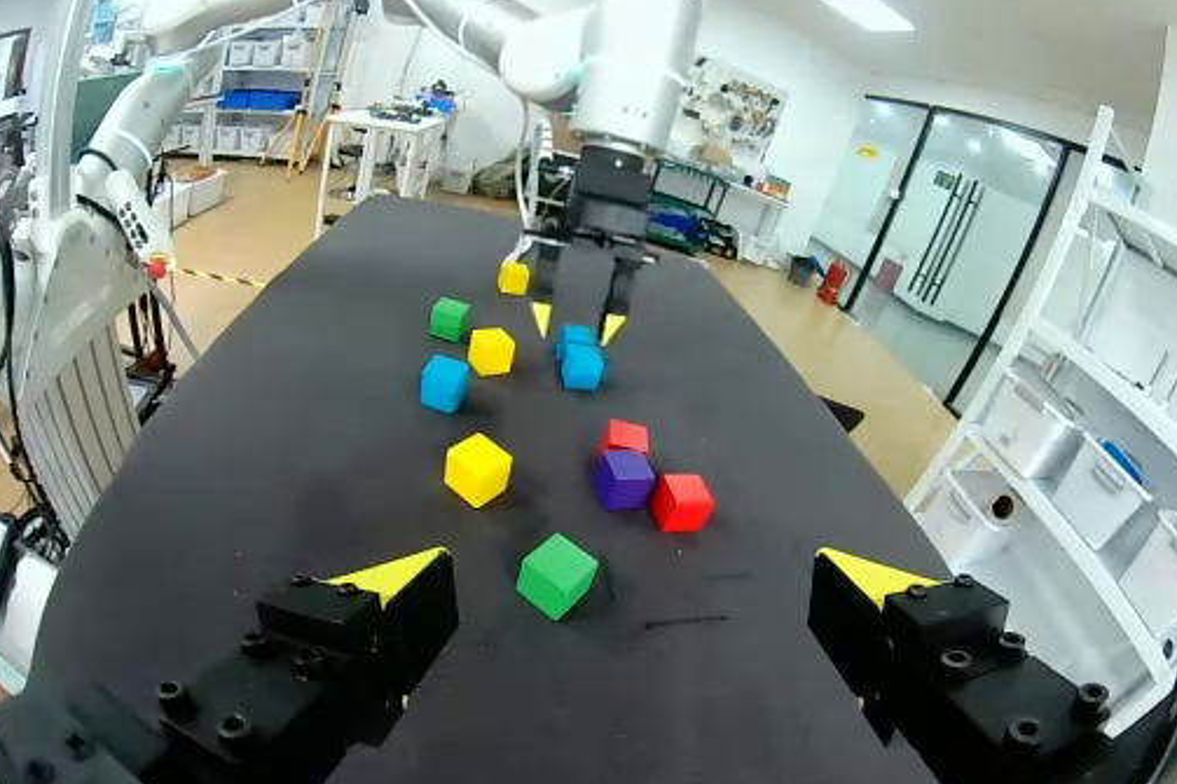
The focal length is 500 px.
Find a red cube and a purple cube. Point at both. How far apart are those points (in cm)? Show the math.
Red cube: pixel (679, 494), depth ~ 32.8 cm
Purple cube: pixel (623, 471), depth ~ 33.0 cm
Gap in the image plane ~ 4.1 cm
Depth gap = 33.0 - 32.8 = 0.2 cm
Total distance = sqrt(gap in the image plane**2 + depth gap**2) = sqrt(4.1**2 + 0.2**2) = 4.1 cm
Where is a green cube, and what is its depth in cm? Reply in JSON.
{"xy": [555, 576], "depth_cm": 23.7}
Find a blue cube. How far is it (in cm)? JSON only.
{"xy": [445, 377], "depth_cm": 34.9}
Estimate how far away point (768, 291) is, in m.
4.173
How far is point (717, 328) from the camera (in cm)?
71.7
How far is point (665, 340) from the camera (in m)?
0.619
